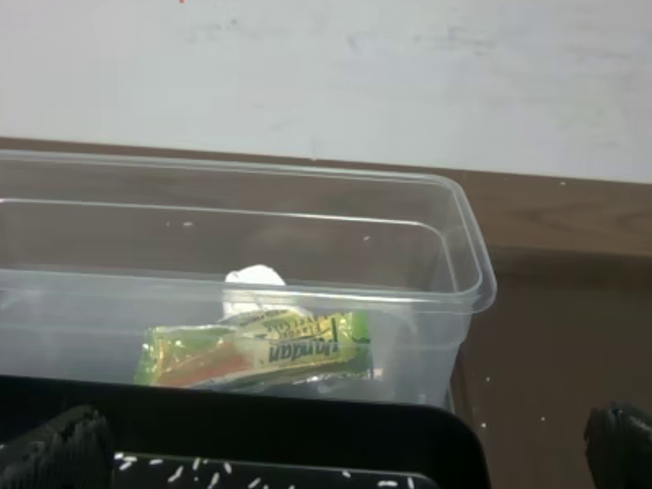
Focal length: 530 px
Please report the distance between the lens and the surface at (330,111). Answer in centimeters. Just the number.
60.4
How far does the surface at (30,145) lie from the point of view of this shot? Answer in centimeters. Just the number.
63.4
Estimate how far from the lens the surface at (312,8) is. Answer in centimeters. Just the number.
54.8
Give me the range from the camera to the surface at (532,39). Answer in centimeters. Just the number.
54.4
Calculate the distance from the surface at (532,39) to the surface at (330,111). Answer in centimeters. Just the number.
22.8
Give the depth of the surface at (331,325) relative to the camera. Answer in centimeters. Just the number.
25.3
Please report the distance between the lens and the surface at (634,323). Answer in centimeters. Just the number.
37.8
